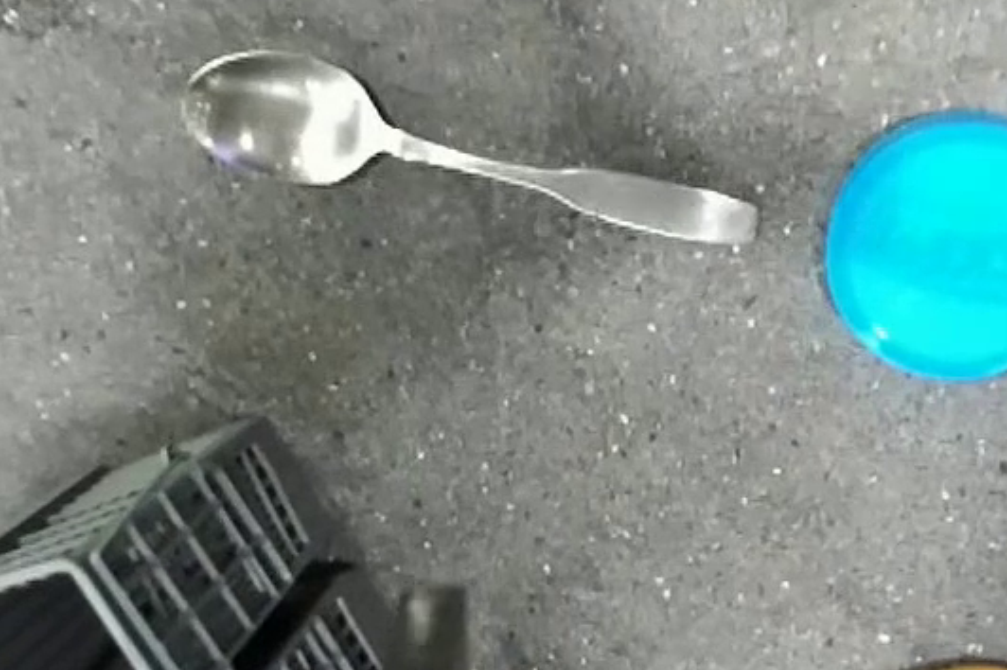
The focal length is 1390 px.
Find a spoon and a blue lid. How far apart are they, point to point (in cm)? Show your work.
Spoon: pixel (284, 122), depth ≈ 40.2 cm
Blue lid: pixel (966, 211), depth ≈ 37.4 cm
Gap across the image ≈ 19.2 cm
Depth gap = 40.2 - 37.4 = 2.8 cm
Distance = sqrt(gap across the image^2 + depth gap^2) = sqrt(19.2^2 + 2.8^2) = 19.4 cm
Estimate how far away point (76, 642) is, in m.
0.432
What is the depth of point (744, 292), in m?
0.414
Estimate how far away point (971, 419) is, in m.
0.416
